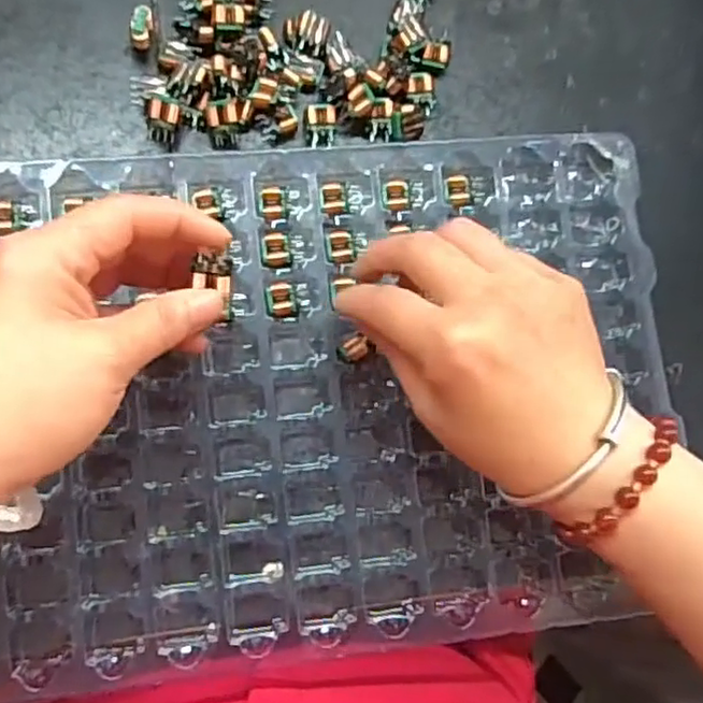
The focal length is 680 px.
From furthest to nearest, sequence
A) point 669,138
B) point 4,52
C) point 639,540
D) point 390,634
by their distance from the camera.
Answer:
point 669,138, point 4,52, point 390,634, point 639,540

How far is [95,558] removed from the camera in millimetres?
284

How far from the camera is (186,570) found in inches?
11.77

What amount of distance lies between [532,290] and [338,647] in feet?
0.565

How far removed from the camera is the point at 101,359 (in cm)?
21.7

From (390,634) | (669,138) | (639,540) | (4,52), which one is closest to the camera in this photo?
(639,540)

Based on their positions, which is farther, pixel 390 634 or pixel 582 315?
pixel 390 634

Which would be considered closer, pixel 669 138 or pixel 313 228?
pixel 313 228

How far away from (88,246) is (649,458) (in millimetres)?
212

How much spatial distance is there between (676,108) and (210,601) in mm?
355

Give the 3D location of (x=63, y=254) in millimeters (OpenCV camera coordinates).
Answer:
(-94, -31, 217)

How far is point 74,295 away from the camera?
22.1 cm

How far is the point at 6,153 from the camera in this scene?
0.320 meters

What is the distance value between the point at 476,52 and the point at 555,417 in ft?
0.730

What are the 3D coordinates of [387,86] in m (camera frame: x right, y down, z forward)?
(0.017, -0.133, 0.354)

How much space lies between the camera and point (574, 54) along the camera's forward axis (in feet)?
1.259

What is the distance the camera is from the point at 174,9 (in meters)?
0.344

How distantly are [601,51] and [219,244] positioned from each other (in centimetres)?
25.9

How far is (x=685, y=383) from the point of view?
0.362m

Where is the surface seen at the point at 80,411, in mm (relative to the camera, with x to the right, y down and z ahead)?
(-88, 20, 212)

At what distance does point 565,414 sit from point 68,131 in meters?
0.263

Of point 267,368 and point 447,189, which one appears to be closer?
point 267,368

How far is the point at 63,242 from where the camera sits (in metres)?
0.217
